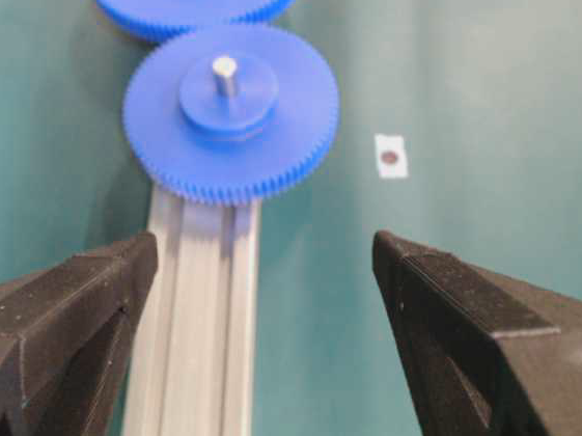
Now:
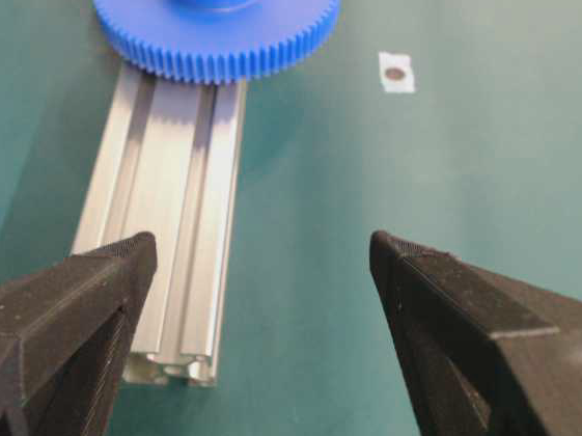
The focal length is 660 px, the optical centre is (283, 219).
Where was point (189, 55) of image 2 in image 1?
[211, 187]
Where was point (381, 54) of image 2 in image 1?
[377, 137]
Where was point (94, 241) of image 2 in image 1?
[148, 353]
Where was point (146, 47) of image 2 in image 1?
[175, 181]
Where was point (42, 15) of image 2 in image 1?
[79, 110]
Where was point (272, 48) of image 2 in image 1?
[281, 174]
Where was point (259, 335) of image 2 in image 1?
[282, 417]
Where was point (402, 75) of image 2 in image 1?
[395, 158]
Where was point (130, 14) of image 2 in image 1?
[159, 146]
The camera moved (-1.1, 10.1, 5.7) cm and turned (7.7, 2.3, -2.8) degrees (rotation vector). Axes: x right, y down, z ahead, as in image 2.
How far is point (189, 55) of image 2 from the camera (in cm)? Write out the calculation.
Match in image 1: (211, 187)
Lens distortion: small
Corrected for the turn = (211, 187) rotated by (-7.7, -2.3, 2.8) degrees = (183, 272)
Disparity in y = 272 - 55 = 217 px
Pixels from centre = 272 - 219 = 53 px
Depth = (focal length * move down - pixels from centre * move ahead) / disparity = (660 * 10.1 - 53 * 5.7) / 217 = (6666 - 302.1) / 217 = 6363.9 / 217 = 29.3 cm
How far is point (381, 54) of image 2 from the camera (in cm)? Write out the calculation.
Match in image 1: (377, 137)
Lens distortion: small
Corrected for the turn = (377, 137) rotated by (-7.7, -2.3, 2.8) degrees = (351, 230)
Disparity in y = 230 - 54 = 176 px
Pixels from centre = 230 - 219 = 11 px
Depth = (focal length * move down - pixels from centre * move ahead) / disparity = (660 * 10.1 - 11 * 5.7) / 176 = (6666 - 62.7) / 176 = 6603.3 / 176 = 37.5 cm
